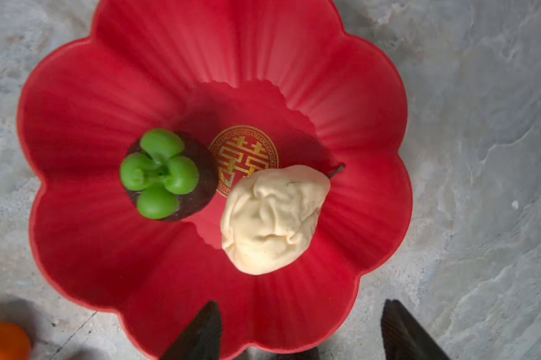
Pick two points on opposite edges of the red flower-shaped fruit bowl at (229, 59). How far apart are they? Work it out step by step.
Physical size ≈ 23.2 cm
Opposite edges: (33, 170), (397, 151)
Size in the image = sqrt((397 - 33)^2 + (170 - 151)^2) = 364 px
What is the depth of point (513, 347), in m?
0.266
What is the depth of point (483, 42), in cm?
25.4
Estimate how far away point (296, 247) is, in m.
0.168
